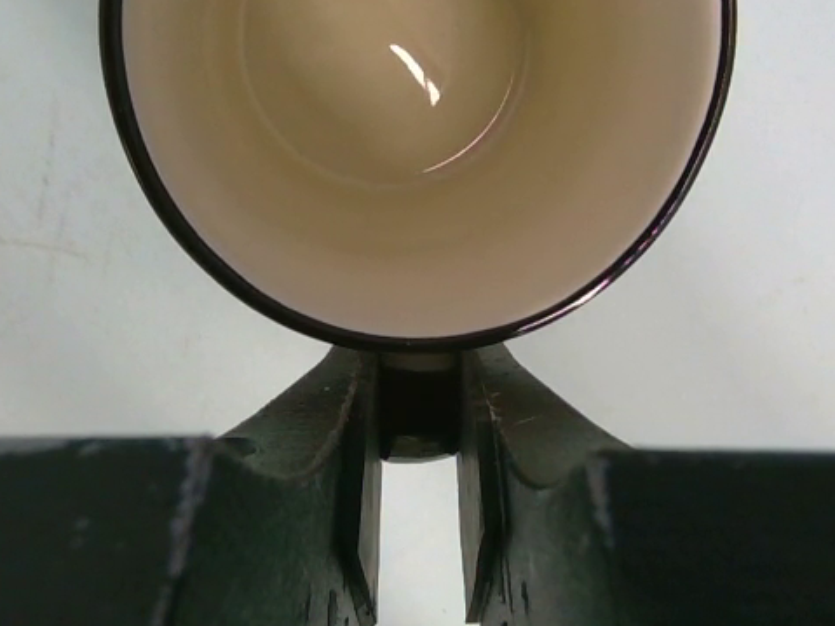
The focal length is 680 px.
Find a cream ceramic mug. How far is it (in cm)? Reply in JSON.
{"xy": [417, 58], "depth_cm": 14.6}
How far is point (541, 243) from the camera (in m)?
0.12
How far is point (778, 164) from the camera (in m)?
0.19
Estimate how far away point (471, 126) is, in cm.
14.9
